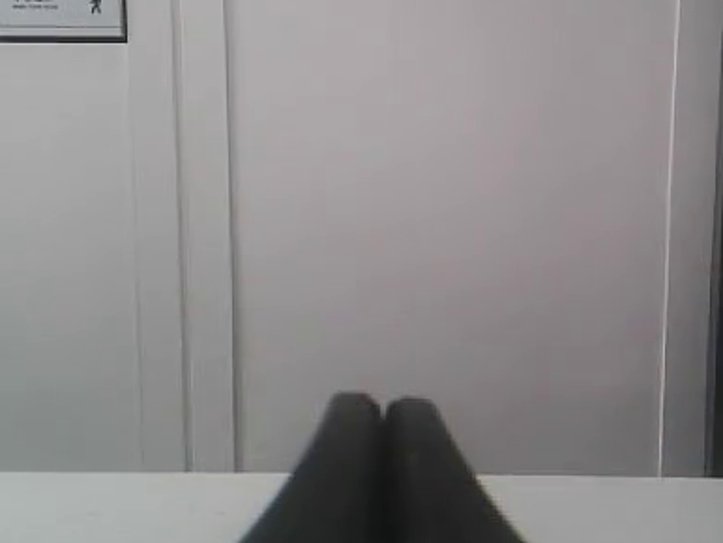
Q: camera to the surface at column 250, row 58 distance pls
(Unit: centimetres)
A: 80.4 centimetres.
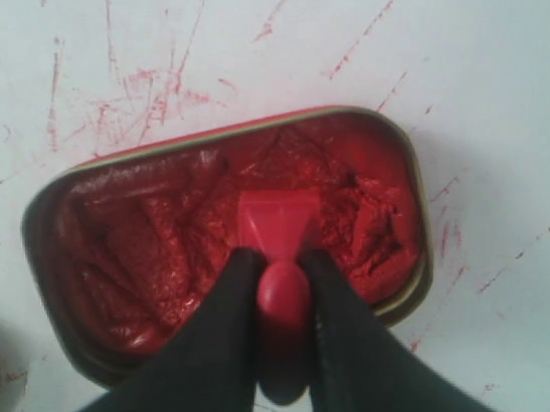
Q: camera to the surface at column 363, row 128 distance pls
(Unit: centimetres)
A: 16.1 centimetres.
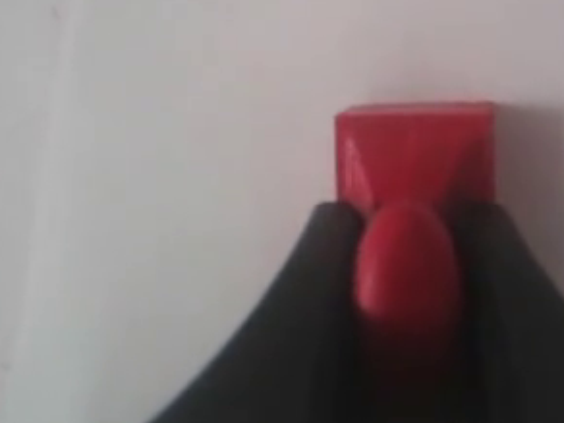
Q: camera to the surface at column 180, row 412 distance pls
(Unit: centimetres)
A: 8.2 centimetres.
